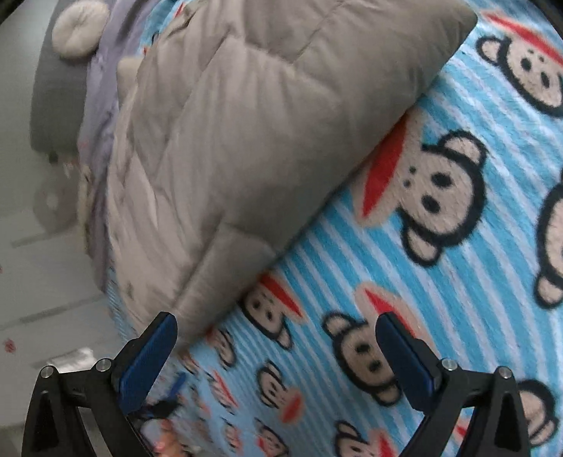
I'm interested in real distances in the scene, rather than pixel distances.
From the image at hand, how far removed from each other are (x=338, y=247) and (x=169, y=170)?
0.14 meters

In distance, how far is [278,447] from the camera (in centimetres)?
23.3

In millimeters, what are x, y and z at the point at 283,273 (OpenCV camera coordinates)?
(2, 38, 201)

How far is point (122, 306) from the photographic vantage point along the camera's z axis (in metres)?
0.69

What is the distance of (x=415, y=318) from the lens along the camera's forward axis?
5.03 inches

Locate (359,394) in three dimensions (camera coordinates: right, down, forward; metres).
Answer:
(0.067, 0.138, 0.154)

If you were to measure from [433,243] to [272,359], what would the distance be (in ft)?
0.64

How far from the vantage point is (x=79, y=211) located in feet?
2.46

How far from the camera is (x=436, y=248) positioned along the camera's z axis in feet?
0.39

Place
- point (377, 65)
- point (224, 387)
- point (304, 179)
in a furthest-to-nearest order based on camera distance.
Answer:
point (224, 387) → point (304, 179) → point (377, 65)

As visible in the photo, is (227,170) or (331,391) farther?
(331,391)

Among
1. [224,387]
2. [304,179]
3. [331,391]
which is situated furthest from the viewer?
[224,387]

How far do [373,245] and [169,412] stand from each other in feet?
1.29

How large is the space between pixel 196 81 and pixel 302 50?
79 millimetres

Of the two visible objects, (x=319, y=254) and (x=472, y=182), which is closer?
(x=472, y=182)

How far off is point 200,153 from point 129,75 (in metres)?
0.22

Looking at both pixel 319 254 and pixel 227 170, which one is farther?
pixel 319 254

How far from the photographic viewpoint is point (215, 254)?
159 millimetres

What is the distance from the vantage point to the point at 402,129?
124mm

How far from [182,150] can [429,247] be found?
0.17 metres

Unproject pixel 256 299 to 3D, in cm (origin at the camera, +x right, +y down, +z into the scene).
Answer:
(-2.5, 7.1, 22.8)

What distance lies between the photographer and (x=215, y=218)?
0.14 metres

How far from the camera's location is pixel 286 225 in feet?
0.47
